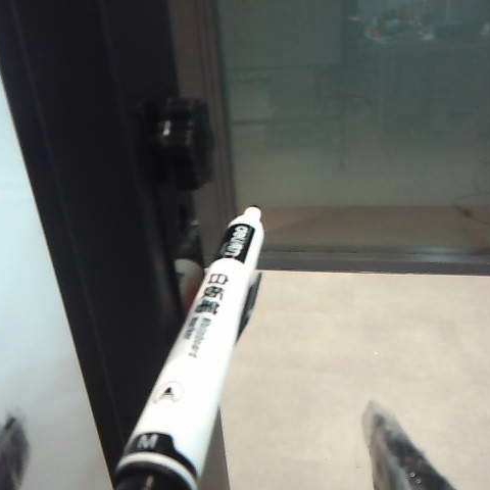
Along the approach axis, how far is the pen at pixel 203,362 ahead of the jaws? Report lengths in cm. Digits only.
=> 2.0
